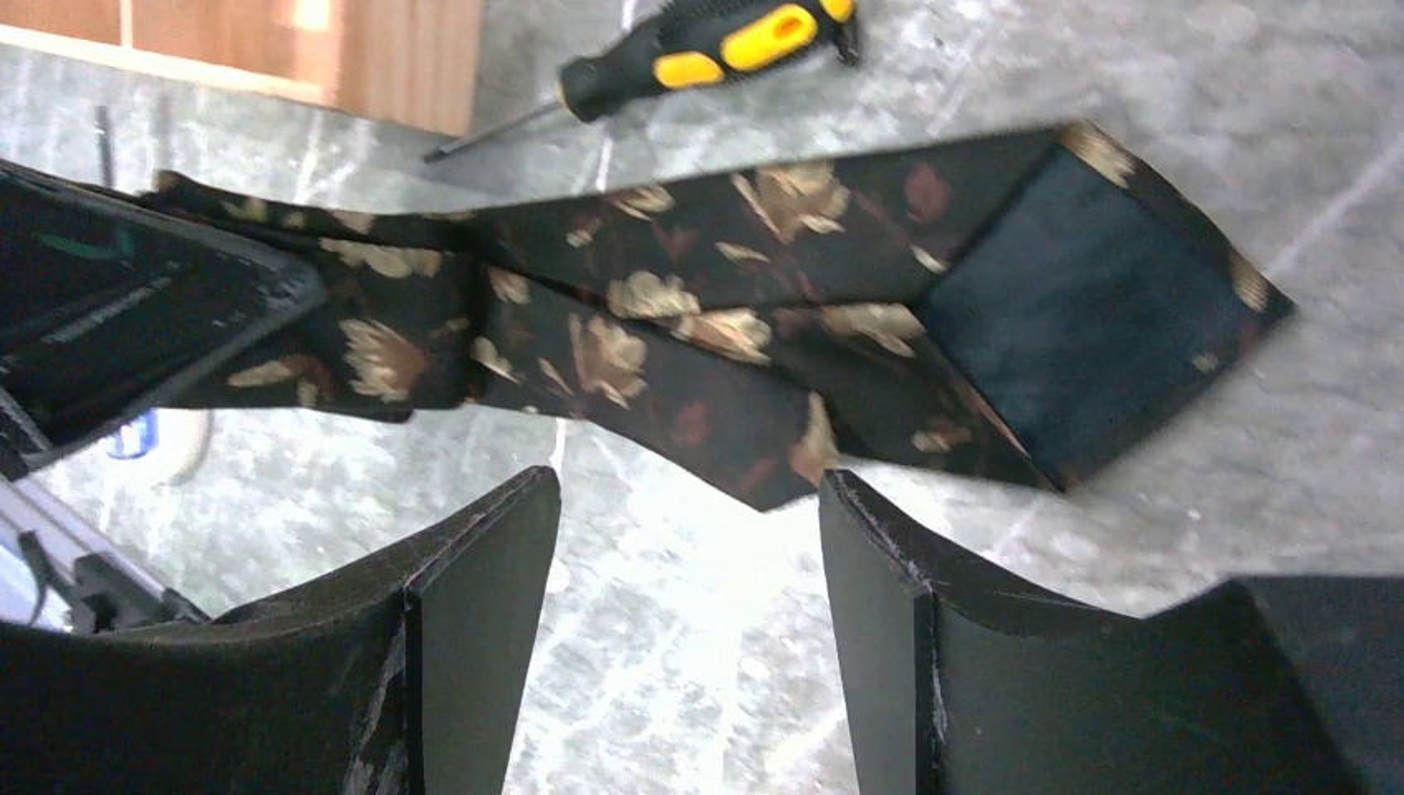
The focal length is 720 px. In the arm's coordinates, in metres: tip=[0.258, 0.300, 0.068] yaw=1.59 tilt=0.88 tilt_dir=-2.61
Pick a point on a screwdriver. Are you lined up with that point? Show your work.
Screwdriver: at (709, 42)
Going straight down, the gripper lands at: (783, 445)
Error right in the image ≈ -0.013 m
Error up in the image ≈ 0.098 m
Image right, in the arm's axes = (cos(yaw), sin(yaw)) = (cos(1.59), sin(1.59)) = (-0.019, 1.000)
Image up, in the arm's axes = (-sin(yaw), cos(yaw)) = (-1.000, -0.019)
Move = error right × image right + error up × image up = -0.013 × (-0.019, 1.000) + 0.098 × (-1.000, -0.019) = (-0.098, -0.015) m
New position = tip + move = (0.258, 0.300) + (-0.098, -0.015) = (0.160, 0.285) m
Distance to move = √((-0.098)² + (-0.015)²) = 0.099 m
Lined up (within 0.02 m)? 0.099 ≥ 0.02, so no
